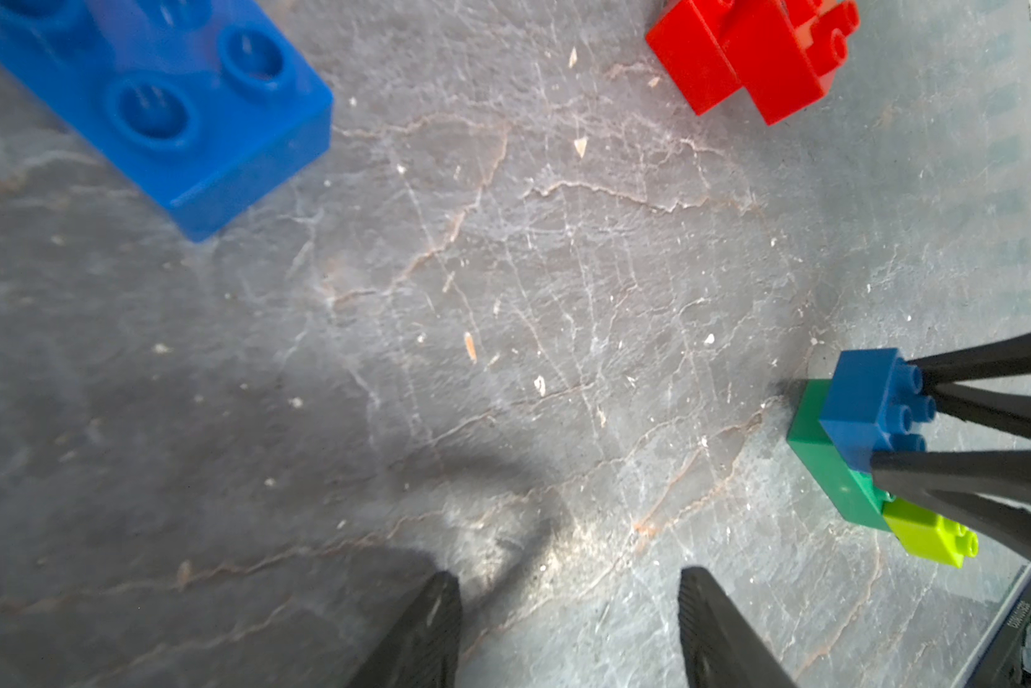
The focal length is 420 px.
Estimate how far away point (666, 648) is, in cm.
13.4
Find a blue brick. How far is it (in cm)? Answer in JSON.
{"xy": [877, 409], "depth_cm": 14.5}
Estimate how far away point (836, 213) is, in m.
0.206
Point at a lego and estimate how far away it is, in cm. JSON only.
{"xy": [769, 47], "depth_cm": 12.4}
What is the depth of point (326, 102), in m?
0.072
